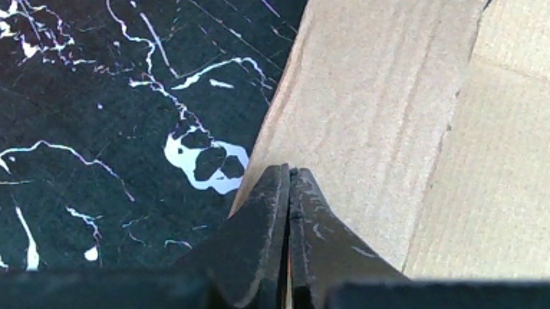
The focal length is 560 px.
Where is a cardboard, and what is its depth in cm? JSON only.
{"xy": [365, 99], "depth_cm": 15.8}
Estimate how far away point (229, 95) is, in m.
0.250
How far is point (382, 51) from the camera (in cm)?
16.1
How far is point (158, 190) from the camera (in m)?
0.241
